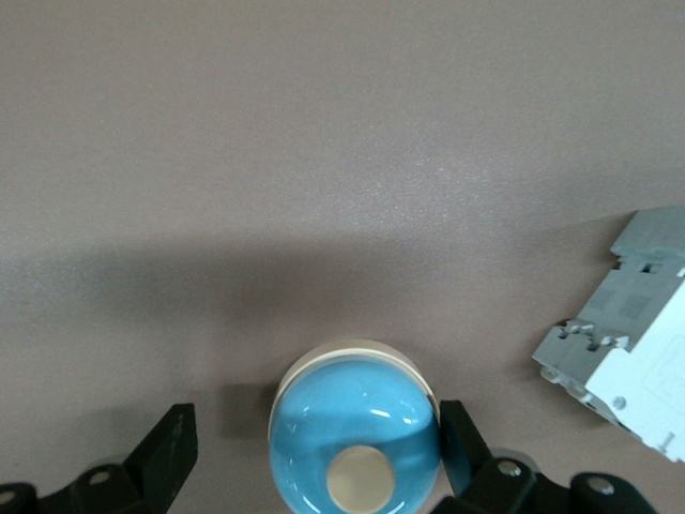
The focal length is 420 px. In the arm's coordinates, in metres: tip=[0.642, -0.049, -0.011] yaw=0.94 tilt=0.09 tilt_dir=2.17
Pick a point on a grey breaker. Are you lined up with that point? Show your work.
Grey breaker: at (632, 353)
Spot straight below the gripper: (317, 409)
Error right in the image ≈ 0.098 m
Error up in the image ≈ 0.030 m
Image right, in the arm's axes = (cos(yaw), sin(yaw)) = (cos(0.94), sin(0.94)) = (0.590, 0.808)
Image up, in the arm's axes = (-sin(yaw), cos(yaw)) = (-0.808, 0.590)
Move = error right × image right + error up × image up = 0.098 × (0.590, 0.808) + 0.030 × (-0.808, 0.590) = (0.034, 0.097) m
New position = tip + move = (0.642, -0.049) + (0.034, 0.097) = (0.676, 0.048) m
Distance to move = √(0.034² + 0.097²) = 0.103 m
Lined up (within 0.02 m)? 0.103 ≥ 0.02, so no
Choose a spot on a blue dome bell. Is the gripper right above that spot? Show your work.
Blue dome bell: at (353, 444)
Spot straight below the gripper: (317, 409)
Error right in the image ≈ 0.012 m
Error up in the image ≈ 0.005 m, after correcting for the viewing angle (in raw pixels, the point is below the landing spot)
Image right, in the arm's axes = (cos(yaw), sin(yaw)) = (cos(0.94), sin(0.94)) = (0.590, 0.808)
Image up, in the arm's axes = (-sin(yaw), cos(yaw)) = (-0.808, 0.590)
Move = error right × image right + error up × image up = 0.012 × (0.590, 0.808) + 0.005 × (-0.808, 0.590) = (0.003, 0.013) m
New position = tip + move = (0.642, -0.049) + (0.003, 0.013) = (0.645, -0.036) m
Distance to move = √(0.003² + 0.013²) = 0.013 m
Lined up (within 0.02 m)? 0.013 < 0.02, so yes
